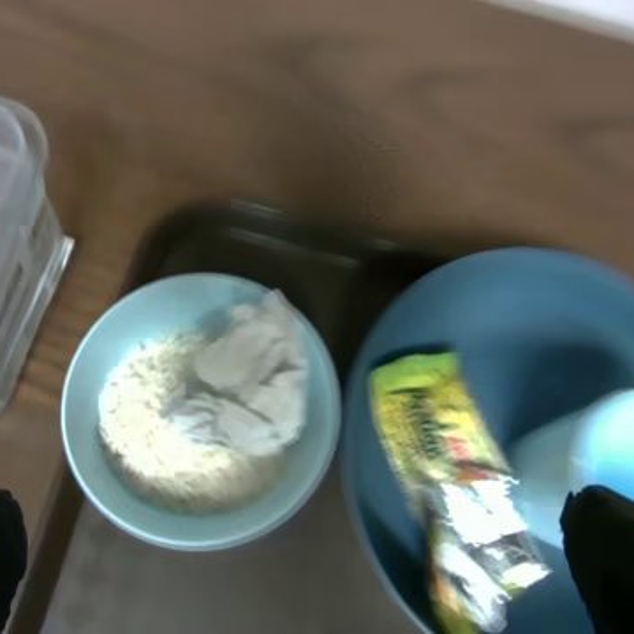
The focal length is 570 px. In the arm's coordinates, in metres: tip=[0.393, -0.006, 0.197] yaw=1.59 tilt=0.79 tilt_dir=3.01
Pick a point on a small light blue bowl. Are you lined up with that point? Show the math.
Small light blue bowl: at (184, 302)
Where the gripper would land if lowered straight down: (228, 513)
Gap right in the picture ≈ -0.027 m
Gap up in the picture ≈ 0.098 m
Picture right, in the arm's axes = (cos(yaw), sin(yaw)) = (cos(1.59), sin(1.59)) = (-0.019, 1.000)
Picture up, in the arm's axes = (-sin(yaw), cos(yaw)) = (-1.000, -0.019)
Move = gap right × picture right + gap up × picture up = -0.027 × (-0.019, 1.000) + 0.098 × (-1.000, -0.019) = (-0.097, -0.029) m
Goal = tip + move = (0.393, -0.006) + (-0.097, -0.029) = (0.296, -0.035) m
Distance to move = √((-0.097)² + (-0.029)²) = 0.101 m
Lined up (within 0.02 m)? 0.101 ≥ 0.02, so no
